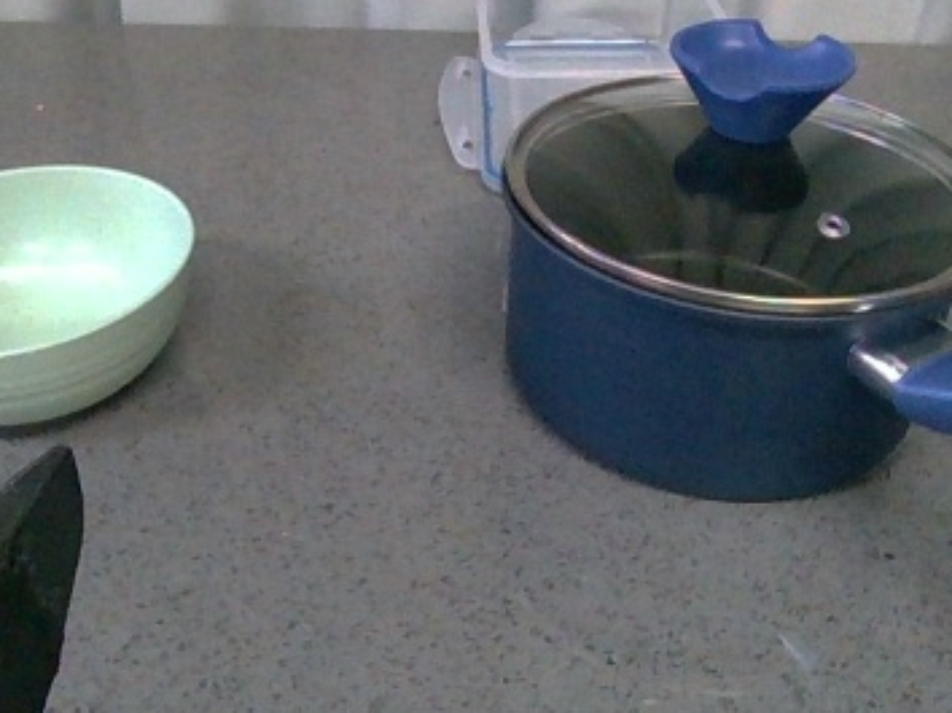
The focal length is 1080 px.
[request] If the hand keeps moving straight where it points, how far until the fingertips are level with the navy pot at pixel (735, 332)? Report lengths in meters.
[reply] roughly 0.193 m
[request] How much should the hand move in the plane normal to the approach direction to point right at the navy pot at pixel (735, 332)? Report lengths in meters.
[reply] right 0.090 m, down 0.120 m
